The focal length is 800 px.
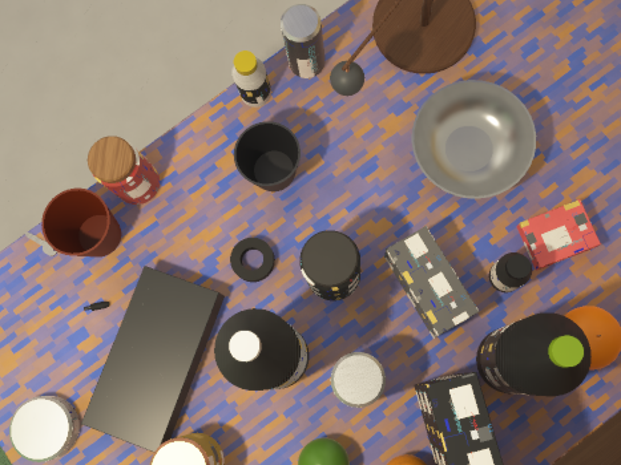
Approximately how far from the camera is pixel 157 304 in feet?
3.50

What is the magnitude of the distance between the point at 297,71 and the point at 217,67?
0.97 m

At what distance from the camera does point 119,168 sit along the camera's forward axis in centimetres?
101.8

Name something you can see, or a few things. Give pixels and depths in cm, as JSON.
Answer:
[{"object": "box", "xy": [153, 359], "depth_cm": 105.5}, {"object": "jar", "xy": [331, 265], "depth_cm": 96.5}, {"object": "ball", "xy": [323, 464], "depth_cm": 99.9}, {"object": "bottle", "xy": [251, 79], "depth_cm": 107.2}]

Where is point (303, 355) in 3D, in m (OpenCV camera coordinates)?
(-0.008, 0.152, 0.990)

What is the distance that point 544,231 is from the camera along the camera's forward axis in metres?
1.07

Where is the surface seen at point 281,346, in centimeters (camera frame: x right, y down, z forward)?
(-3.1, 11.9, 84.0)

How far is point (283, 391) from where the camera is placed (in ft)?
3.56

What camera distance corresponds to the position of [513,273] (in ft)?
3.28

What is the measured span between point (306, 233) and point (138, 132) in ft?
3.45

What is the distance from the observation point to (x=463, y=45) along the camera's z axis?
45.07 inches

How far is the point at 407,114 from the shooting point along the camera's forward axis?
3.758ft

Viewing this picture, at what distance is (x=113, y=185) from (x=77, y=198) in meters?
0.08

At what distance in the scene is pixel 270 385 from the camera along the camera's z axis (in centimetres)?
85.5

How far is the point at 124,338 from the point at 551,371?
0.55m
